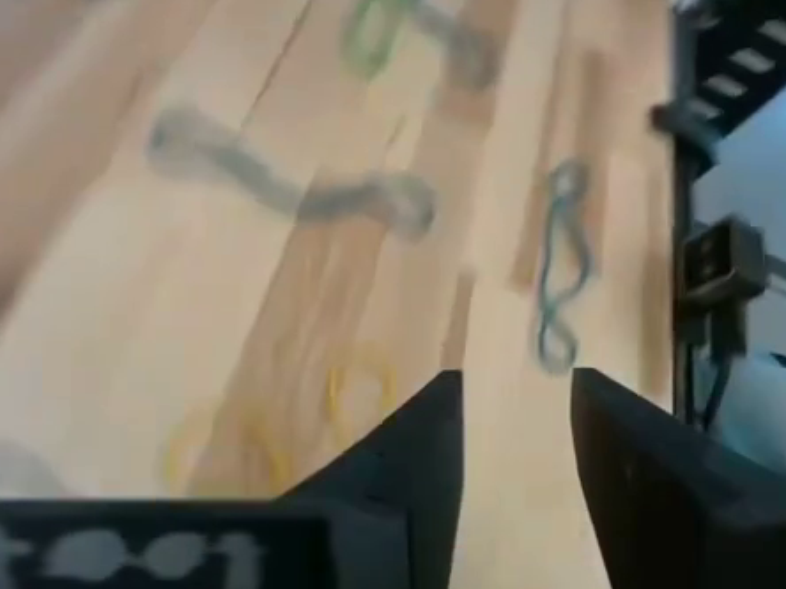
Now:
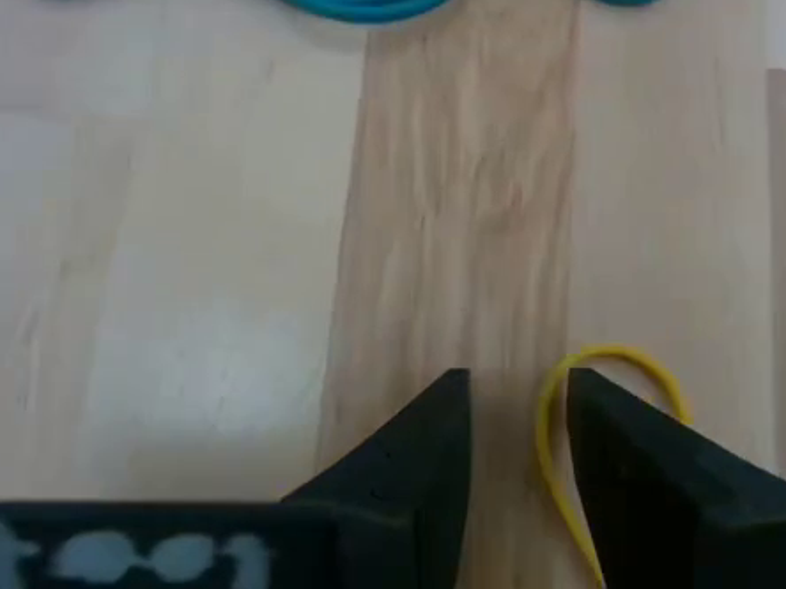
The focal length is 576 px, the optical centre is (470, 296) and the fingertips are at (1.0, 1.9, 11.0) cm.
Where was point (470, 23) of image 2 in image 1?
[337, 233]
